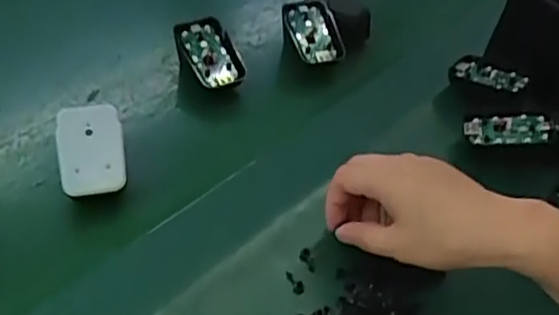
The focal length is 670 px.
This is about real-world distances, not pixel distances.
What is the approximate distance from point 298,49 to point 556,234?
284mm

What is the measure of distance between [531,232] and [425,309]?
91 mm

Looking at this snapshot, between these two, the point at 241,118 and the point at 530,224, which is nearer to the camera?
the point at 530,224

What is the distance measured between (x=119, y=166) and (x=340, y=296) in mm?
173

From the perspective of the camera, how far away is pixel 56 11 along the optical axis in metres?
0.772

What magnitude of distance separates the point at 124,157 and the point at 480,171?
0.266 m

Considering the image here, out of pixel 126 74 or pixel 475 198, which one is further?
pixel 126 74

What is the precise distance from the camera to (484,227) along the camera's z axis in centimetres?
38.2

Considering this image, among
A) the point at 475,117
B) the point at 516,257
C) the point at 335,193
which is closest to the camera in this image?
the point at 516,257

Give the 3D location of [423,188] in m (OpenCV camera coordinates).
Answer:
(0.086, 0.019, 0.399)

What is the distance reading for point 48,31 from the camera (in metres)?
0.801

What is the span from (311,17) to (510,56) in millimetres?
172

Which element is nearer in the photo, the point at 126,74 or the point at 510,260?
the point at 510,260

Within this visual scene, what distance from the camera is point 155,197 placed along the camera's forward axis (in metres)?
0.469

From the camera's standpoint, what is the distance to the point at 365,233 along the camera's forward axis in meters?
0.423

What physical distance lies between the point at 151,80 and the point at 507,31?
0.299m

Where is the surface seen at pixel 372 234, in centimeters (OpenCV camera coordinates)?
(5.9, 4.8, 41.9)

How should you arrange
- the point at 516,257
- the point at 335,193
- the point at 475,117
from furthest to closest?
the point at 475,117
the point at 335,193
the point at 516,257

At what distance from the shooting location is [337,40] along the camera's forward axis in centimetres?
60.0

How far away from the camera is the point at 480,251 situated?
1.235 ft

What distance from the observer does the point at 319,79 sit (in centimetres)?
57.5

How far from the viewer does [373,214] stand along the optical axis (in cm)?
43.8

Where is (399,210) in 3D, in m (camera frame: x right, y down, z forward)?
(0.072, 0.032, 0.401)
